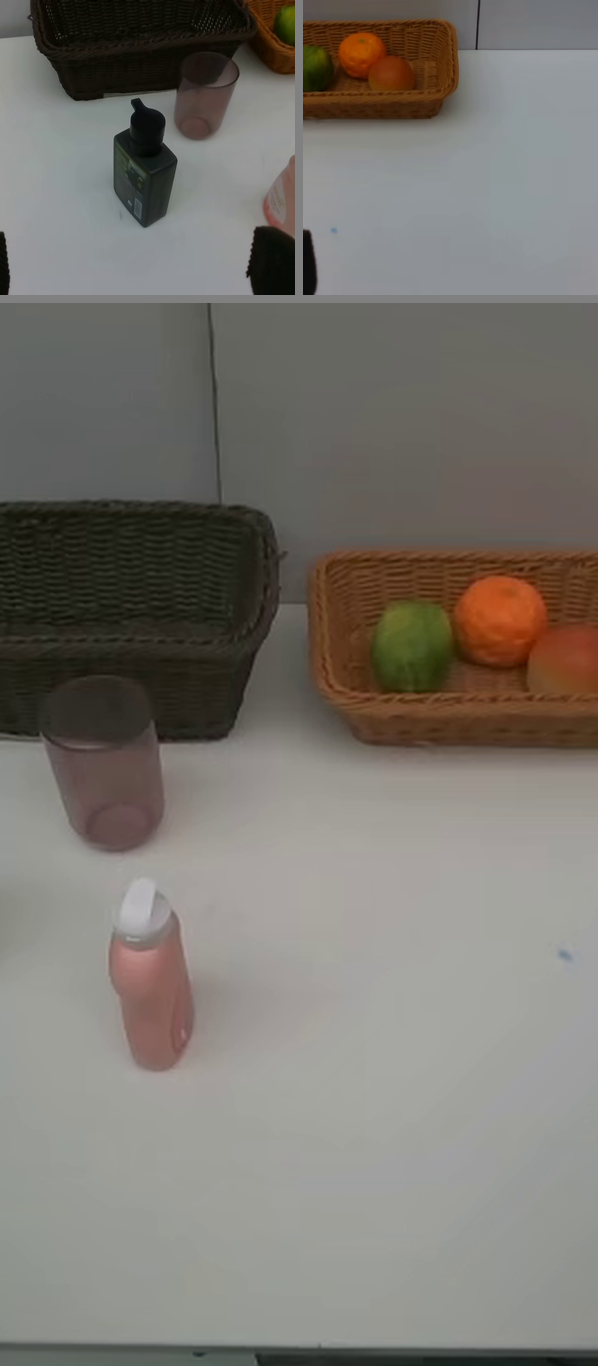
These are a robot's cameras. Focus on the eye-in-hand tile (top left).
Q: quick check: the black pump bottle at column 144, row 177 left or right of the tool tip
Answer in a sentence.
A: It's right for the black pump bottle at column 144, row 177.
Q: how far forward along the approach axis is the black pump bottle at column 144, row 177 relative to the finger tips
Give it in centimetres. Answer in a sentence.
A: The black pump bottle at column 144, row 177 is 20.3 cm ahead.
